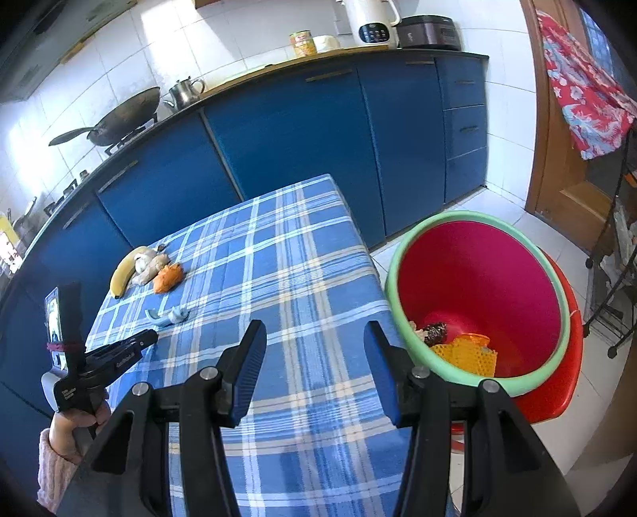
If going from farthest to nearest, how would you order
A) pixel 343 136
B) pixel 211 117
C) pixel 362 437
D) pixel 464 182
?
pixel 464 182 > pixel 343 136 > pixel 211 117 > pixel 362 437

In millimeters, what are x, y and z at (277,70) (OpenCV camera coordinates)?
(-104, -507, 489)

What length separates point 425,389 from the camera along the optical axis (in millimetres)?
66

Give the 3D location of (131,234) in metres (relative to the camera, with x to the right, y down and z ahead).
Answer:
(-0.559, -0.088, 0.577)

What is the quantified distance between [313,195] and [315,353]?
11.12 inches

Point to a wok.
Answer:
[119,117]

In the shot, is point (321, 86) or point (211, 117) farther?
point (321, 86)

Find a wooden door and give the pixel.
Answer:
(557,174)

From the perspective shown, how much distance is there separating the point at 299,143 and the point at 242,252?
18.04 inches

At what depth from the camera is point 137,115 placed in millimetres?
540

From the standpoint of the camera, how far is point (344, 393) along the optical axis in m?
0.173

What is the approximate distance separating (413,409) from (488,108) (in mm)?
1417

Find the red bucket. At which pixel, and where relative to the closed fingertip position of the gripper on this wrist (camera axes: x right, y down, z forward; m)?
[477, 278], offset (0.266, -0.012, 0.214)

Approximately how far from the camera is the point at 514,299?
292 millimetres

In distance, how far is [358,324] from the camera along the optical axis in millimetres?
215

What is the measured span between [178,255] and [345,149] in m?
0.586

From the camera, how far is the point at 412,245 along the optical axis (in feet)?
0.947

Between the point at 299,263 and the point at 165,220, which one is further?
the point at 165,220

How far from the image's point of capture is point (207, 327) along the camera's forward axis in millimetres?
261

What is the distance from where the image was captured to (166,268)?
1.096ft
